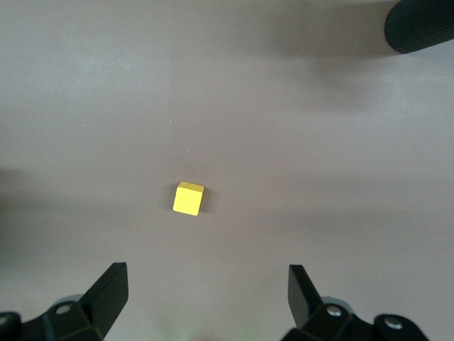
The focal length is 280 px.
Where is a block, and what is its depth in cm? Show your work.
Position in the image: (188, 197)
Edge pixels: (185, 213), (191, 183)
Apparent size = √((191 − 185)² + (213 − 183)²) = 31 px
Physical size ≈ 6.0 cm
Depth = focal length × physical size / apparent size = 280 × 6.0 / 31 = 54.2 cm
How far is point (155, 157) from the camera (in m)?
0.565
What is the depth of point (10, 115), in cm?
54.5
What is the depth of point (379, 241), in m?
0.608
